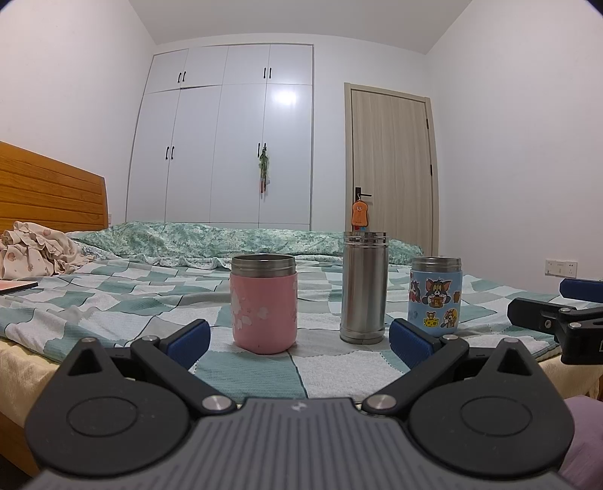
(1) Tell me how far into the scene pixel <176, 270> sits, measured from the camera.
(A) 91 cm
(B) 184 cm
(C) 374 cm
(D) 758 cm
Solution: A
(2) For this image, determine the depth of pixel <353, 83>.
(A) 839 cm
(B) 448 cm
(C) 128 cm
(D) 240 cm
Solution: D
(3) Of pixel <529, 225> and the soft checked bedspread at <112, 301>, which sits deeper in the scene?
(A) pixel <529, 225>
(B) the soft checked bedspread at <112, 301>
Solution: A
(4) Depth reading at pixel <224, 186>?
(A) 235 cm
(B) 342 cm
Solution: A
(5) What distance separates pixel <176, 75> from the camera?
(A) 77 cm
(B) 227 cm
(C) 132 cm
Solution: B
